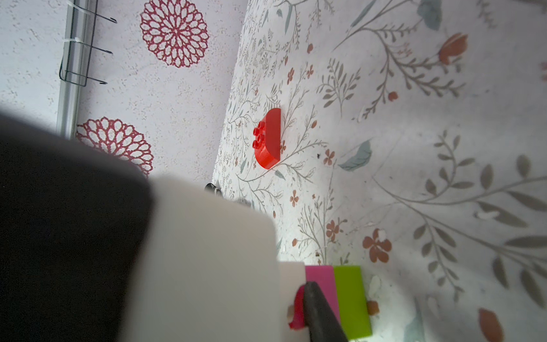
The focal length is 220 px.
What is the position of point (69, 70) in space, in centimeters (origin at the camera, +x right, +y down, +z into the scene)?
(-49.4, -22.6, 52.9)

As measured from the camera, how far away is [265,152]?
0.245 meters

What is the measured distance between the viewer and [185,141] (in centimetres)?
68.3

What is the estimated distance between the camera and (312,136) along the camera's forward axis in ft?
0.629

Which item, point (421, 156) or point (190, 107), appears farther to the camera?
point (190, 107)

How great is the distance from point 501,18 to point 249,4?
60.4 centimetres

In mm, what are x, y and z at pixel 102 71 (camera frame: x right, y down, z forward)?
(-449, -244, 574)

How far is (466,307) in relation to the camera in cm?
7.9

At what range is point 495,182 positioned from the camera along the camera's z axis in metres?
0.077

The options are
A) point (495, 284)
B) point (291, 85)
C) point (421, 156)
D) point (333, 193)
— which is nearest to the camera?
point (495, 284)

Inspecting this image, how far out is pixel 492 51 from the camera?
0.083 meters

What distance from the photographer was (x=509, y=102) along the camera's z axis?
0.077 m

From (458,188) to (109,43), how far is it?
2.492 feet

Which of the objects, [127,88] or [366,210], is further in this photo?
[127,88]

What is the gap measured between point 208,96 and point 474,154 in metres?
0.688

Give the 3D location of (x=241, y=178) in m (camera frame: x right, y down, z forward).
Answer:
(-0.054, 0.012, 0.371)

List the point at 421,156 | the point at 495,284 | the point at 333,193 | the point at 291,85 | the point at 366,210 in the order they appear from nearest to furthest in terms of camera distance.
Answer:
the point at 495,284
the point at 421,156
the point at 366,210
the point at 333,193
the point at 291,85

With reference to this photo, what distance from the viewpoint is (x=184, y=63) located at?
0.635m

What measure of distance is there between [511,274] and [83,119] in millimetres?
795

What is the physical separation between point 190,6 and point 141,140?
38.0 cm

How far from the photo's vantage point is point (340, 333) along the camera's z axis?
0.064 m

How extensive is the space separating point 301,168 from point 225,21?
0.630 metres
